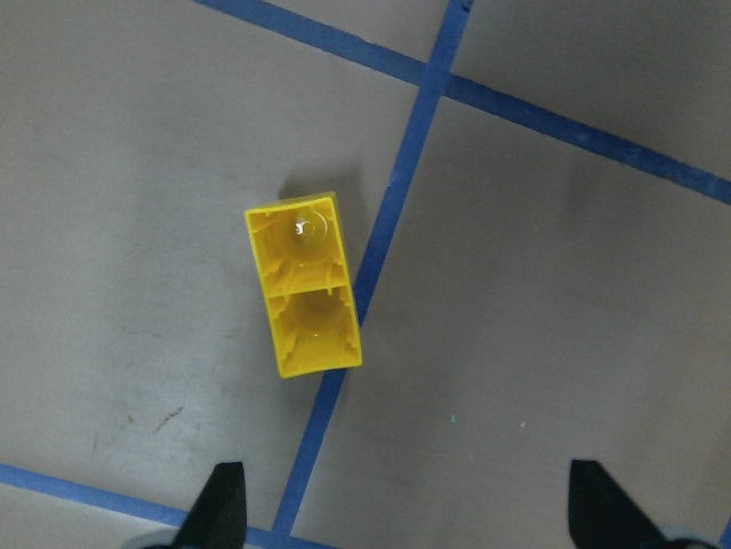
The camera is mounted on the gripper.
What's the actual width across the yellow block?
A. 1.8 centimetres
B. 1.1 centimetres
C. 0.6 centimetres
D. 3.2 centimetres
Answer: D
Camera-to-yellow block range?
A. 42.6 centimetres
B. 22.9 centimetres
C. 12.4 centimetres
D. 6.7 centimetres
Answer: B
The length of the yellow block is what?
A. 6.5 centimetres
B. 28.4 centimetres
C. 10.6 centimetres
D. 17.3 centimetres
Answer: A
